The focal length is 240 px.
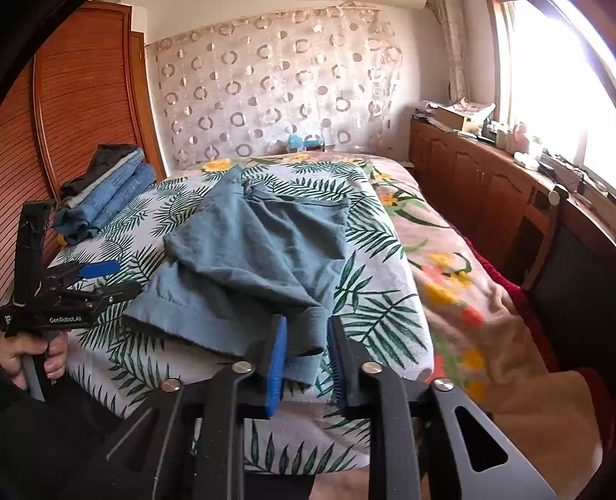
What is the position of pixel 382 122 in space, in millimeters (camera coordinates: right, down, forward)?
(637, -1243, 1737)

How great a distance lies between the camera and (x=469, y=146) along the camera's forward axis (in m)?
1.073

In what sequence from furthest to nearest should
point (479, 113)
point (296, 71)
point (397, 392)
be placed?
point (296, 71) → point (479, 113) → point (397, 392)

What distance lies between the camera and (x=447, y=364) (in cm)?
45.6

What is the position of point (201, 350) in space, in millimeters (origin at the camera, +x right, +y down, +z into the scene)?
(-89, 67, 195)

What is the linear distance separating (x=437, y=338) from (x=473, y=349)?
9.7 centimetres

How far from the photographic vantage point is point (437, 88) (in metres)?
1.472

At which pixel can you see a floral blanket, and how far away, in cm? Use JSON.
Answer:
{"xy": [462, 289], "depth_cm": 57.7}

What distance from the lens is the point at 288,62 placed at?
144.3 cm

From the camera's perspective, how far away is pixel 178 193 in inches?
19.83

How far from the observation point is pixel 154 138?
67.99 inches

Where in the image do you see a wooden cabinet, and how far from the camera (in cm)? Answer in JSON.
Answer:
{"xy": [481, 184], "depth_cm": 105.5}

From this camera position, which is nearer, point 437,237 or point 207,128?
point 437,237

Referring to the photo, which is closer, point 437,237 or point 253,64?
point 437,237

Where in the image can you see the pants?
(261,250)

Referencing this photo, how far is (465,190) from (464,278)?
3.015ft

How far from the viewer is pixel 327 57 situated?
1.415 meters

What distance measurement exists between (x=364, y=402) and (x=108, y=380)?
0.244 meters

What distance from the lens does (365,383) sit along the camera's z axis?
0.250ft

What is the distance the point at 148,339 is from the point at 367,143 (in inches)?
83.93

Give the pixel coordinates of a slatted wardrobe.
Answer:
(77, 96)
